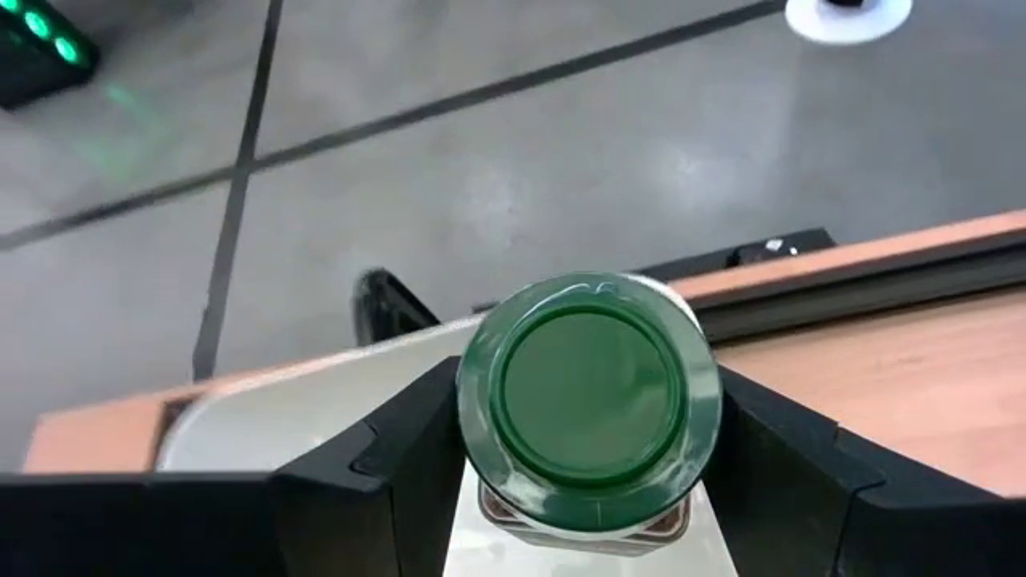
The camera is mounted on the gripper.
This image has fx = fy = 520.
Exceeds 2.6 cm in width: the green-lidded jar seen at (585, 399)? yes
